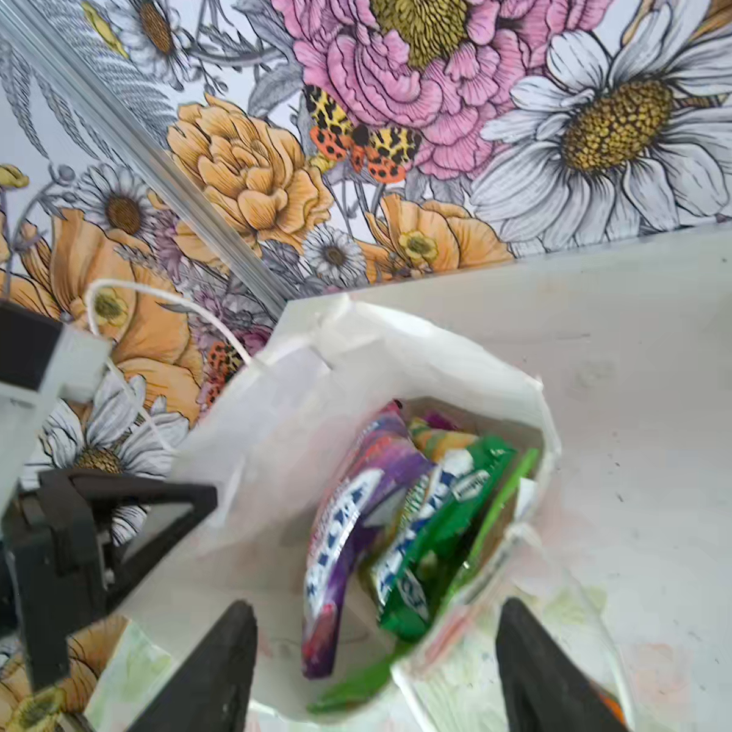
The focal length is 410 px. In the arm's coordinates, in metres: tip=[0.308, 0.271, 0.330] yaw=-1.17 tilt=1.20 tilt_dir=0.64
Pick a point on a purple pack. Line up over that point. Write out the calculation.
Purple pack: at (387, 463)
Going straight down, the gripper lands at: (584, 696)
Gap right in the image ≈ -0.048 m
Gap up in the image ≈ 0.097 m
Image right, in the arm's axes = (cos(yaw), sin(yaw)) = (cos(-1.17), sin(-1.17)) = (0.390, -0.921)
Image up, in the arm's axes = (-sin(yaw), cos(yaw)) = (0.921, 0.390)
Move = gap right * image right + gap up * image up = -0.048 * (0.390, -0.921) + 0.097 * (0.921, 0.390) = (0.071, 0.082) m
New position = tip + move = (0.308, 0.271) + (0.071, 0.082) = (0.379, 0.353) m
Length of the move = sqrt(0.071^2 + 0.082^2) = 0.108 m
Lined up already (within 0.02 m)? 0.108 >= 0.02, so no
